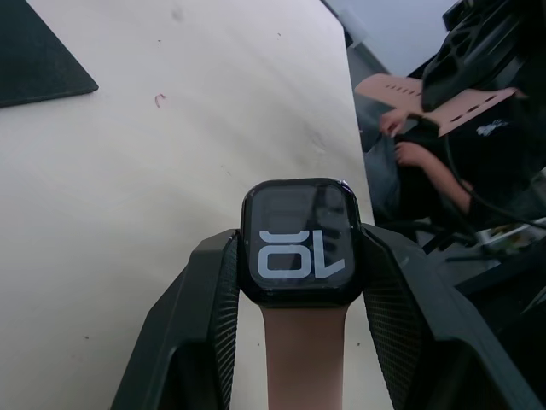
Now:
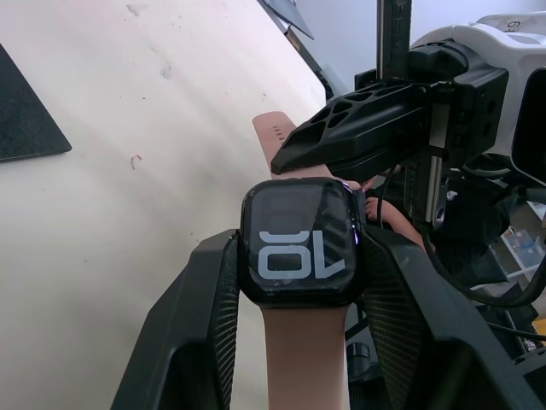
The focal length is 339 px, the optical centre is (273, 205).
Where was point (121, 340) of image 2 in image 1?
hidden
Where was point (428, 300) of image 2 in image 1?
on the gripper
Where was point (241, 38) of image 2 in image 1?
out of view
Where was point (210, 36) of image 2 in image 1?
out of view
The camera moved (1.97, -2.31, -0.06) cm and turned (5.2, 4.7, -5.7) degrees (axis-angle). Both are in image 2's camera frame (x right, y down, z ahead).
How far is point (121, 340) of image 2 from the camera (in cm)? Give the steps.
Match in image 1: hidden, so can't triangulate
Estimated depth: about 12.3 cm
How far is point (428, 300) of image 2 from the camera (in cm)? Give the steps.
Match in image 1: it moves with the camera, so can't triangulate
Estimated depth: about 6.1 cm
